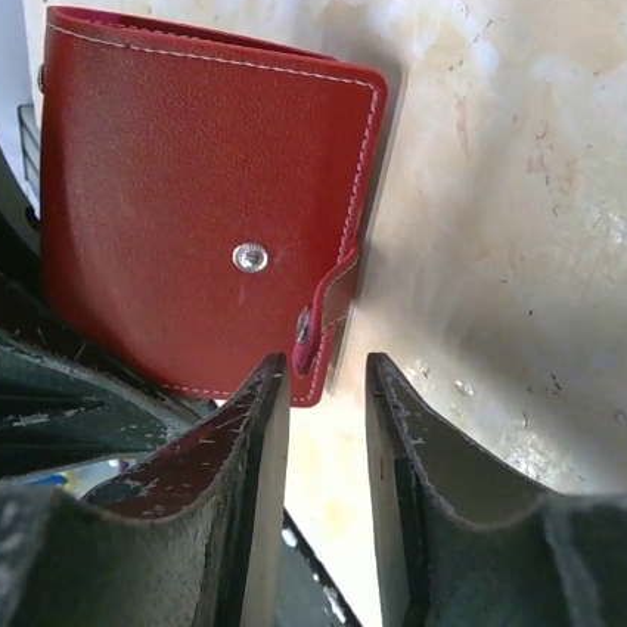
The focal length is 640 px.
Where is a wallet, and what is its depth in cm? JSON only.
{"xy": [213, 126], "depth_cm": 14.3}
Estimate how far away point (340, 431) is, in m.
0.198
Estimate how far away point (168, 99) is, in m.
0.140
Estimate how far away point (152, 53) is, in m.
0.135
